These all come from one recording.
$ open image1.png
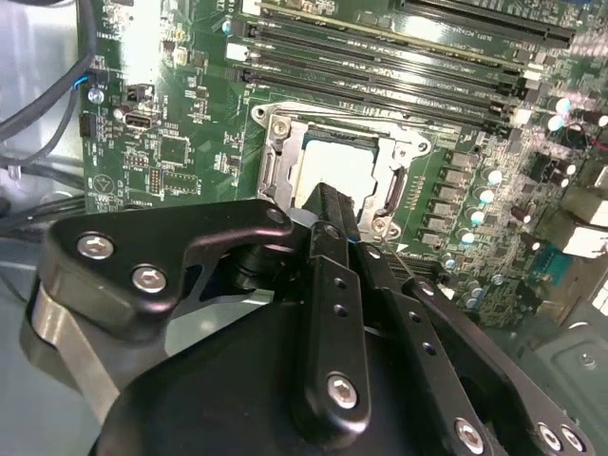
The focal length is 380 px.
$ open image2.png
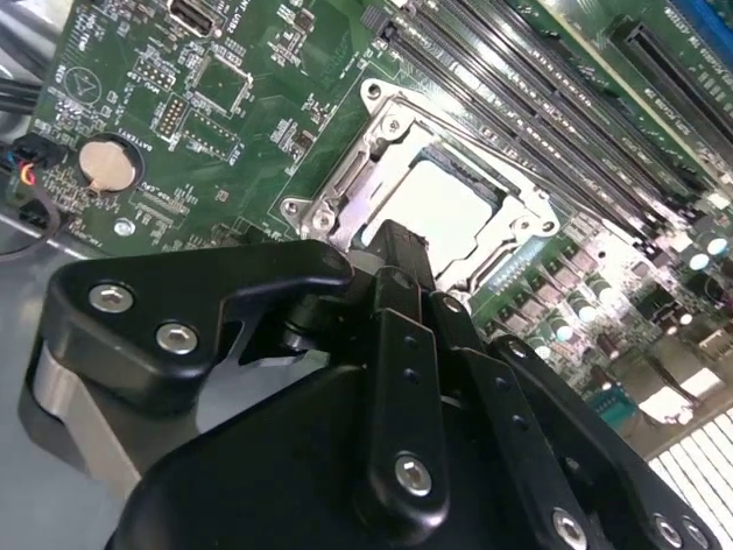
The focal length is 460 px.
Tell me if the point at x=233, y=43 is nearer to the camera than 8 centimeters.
No.
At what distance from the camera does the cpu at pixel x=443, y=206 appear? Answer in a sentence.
It's roughly 18.6 centimeters from the lens.
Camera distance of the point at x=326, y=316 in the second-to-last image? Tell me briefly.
7.8 centimeters or so.
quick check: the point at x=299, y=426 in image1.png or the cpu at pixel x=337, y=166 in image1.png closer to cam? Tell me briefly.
The point at x=299, y=426 in image1.png, I think.
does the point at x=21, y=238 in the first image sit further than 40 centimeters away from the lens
No.
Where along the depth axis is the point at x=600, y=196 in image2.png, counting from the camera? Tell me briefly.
About 19.5 centimeters from the camera.
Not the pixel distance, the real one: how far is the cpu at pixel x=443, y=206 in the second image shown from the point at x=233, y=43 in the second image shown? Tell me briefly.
roughly 9.8 centimeters
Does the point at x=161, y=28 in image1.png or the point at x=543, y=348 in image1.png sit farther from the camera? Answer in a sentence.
The point at x=543, y=348 in image1.png is further.
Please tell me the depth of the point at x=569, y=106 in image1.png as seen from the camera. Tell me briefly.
Depth: 20.3 centimeters.
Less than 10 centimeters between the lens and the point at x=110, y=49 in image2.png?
No.
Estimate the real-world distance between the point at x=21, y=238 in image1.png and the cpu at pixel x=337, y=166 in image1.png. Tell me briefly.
Roughly 22.0 centimeters in a straight line.
